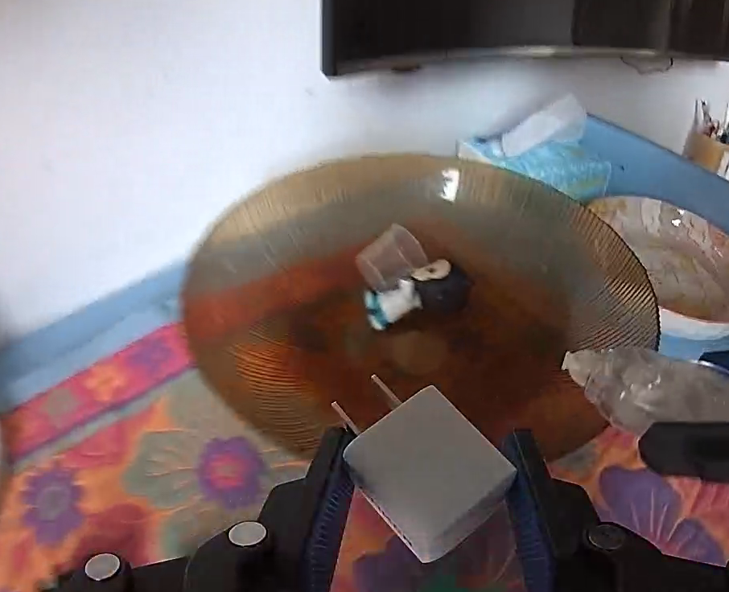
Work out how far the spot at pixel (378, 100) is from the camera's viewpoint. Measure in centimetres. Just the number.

43.1

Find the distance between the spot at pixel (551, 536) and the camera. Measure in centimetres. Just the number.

7.5

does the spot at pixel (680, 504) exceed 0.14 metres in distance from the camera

yep

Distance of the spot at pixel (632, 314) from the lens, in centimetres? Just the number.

25.4

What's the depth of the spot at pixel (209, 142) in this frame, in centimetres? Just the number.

36.2

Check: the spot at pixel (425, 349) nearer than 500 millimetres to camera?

yep

